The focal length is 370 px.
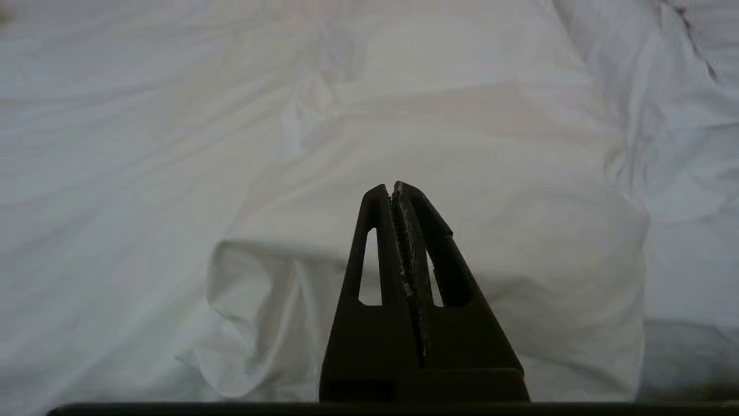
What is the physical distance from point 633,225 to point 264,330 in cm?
25.9

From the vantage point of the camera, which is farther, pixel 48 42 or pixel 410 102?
pixel 48 42

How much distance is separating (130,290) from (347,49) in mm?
331

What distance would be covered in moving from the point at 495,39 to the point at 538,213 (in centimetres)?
22.5

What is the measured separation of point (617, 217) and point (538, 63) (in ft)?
0.574

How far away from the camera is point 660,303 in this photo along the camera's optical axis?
323 millimetres

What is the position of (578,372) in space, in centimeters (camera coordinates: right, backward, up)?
(15.5, -27.6, -12.1)

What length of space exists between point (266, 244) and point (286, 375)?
0.101 meters

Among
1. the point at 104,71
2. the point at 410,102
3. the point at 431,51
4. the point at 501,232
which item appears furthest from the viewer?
the point at 104,71

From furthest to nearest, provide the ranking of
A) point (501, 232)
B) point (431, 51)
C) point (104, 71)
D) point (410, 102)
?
point (104, 71) → point (431, 51) → point (410, 102) → point (501, 232)

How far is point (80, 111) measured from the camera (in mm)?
545

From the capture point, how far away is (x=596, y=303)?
24.7 cm

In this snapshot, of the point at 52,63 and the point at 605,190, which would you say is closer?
the point at 605,190

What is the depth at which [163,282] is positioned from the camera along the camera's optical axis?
341mm

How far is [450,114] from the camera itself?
0.913ft

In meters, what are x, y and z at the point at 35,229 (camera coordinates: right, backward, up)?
(-0.343, -0.377, -0.019)

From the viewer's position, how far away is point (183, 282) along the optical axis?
0.338 metres

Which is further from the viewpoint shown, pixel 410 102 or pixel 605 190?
pixel 410 102

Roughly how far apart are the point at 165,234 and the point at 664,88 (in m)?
0.529

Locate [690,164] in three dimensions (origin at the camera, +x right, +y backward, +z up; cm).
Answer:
(30.9, -35.7, 4.5)

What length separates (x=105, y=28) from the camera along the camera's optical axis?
31.46 inches

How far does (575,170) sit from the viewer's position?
9.50 inches

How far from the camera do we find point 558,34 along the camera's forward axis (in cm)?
37.9
